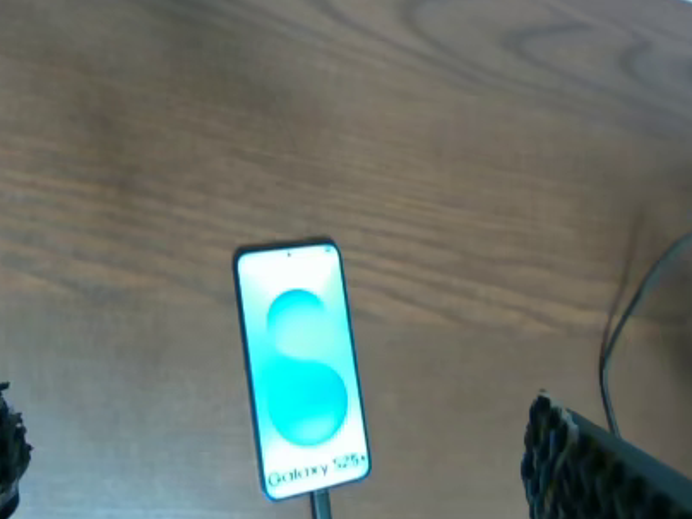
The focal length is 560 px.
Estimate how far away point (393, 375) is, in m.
0.392
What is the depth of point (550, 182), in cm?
46.9
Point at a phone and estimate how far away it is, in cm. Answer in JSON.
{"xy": [288, 274], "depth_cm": 36.9}
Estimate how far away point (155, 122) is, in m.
0.363
